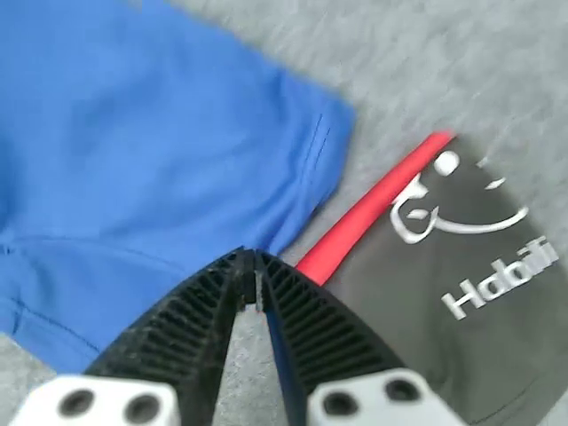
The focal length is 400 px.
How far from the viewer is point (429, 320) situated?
22.8 centimetres

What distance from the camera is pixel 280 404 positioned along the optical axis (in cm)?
27.6

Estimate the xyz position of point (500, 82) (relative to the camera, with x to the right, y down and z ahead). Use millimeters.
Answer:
(133, -75, 242)

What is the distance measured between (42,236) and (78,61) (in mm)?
100

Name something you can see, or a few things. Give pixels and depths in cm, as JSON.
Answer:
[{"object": "red shirt", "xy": [373, 209], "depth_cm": 23.4}]

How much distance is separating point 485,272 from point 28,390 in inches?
11.38

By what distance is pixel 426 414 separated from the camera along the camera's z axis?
0.238 ft

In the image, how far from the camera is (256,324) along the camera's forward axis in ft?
0.852

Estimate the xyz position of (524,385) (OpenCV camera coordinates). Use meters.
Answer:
(0.146, 0.106, 0.238)

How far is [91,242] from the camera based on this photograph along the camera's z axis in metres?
0.236

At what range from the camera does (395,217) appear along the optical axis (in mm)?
226

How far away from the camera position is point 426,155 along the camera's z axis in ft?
0.762

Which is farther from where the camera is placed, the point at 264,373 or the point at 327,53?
the point at 264,373

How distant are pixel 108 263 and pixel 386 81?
0.195m

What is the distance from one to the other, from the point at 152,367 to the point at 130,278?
17.2 centimetres

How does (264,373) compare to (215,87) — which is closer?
(215,87)

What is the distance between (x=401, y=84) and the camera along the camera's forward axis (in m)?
0.236
